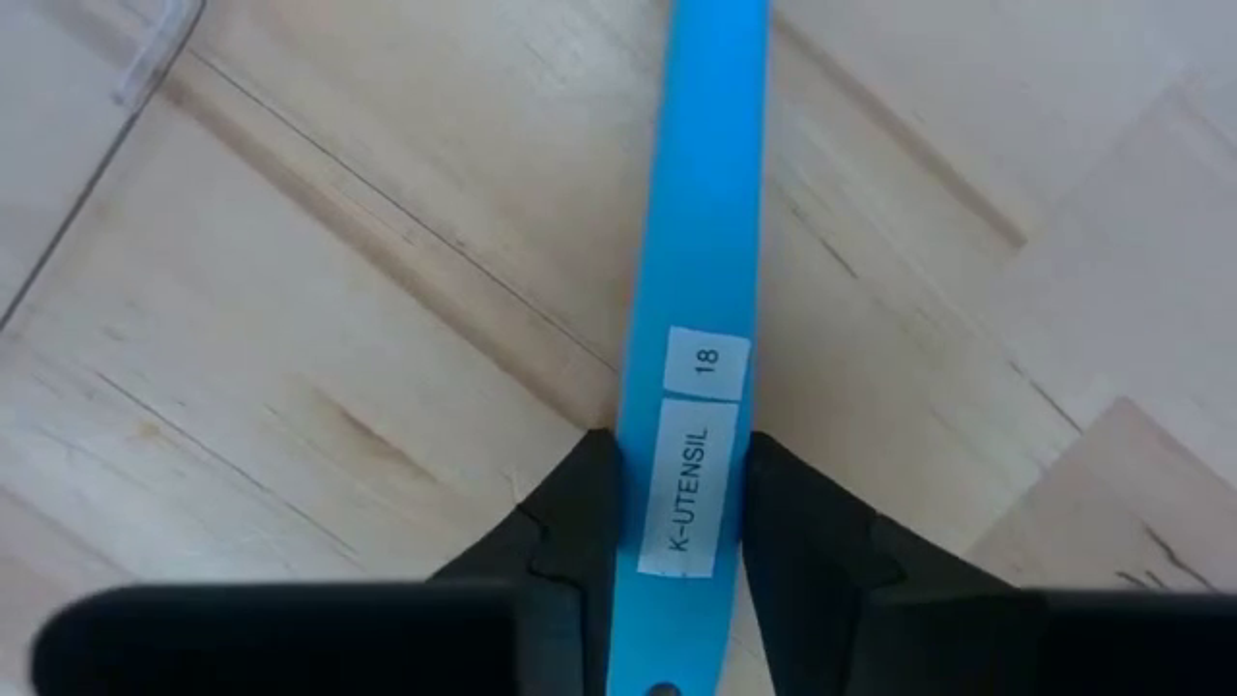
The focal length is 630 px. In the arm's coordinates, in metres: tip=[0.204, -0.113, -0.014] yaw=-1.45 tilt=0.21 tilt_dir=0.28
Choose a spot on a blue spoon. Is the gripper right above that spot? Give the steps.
Blue spoon: at (690, 290)
Going straight down, the gripper lands at: (680, 456)
Offset right in the picture ≈ 0.001 m
Offset up in the picture ≈ 0.029 m
Picture right, in the arm's axes = (cos(yaw), sin(yaw)) = (cos(-1.45), sin(-1.45)) = (0.121, -0.993)
Picture up, in the arm's axes = (-sin(yaw), cos(yaw)) = (0.993, 0.121)
Move = offset right · picture right + offset up · picture up = 0.001 · (0.121, -0.993) + 0.029 · (0.993, 0.121) = (0.029, 0.003) m
New position = tip + move = (0.204, -0.113) + (0.029, 0.003) = (0.233, -0.110) m
Length of the move = √(0.029² + 0.003²) = 0.029 m
Lined up (within 0.02 m)? 0.029 ≥ 0.02, so no
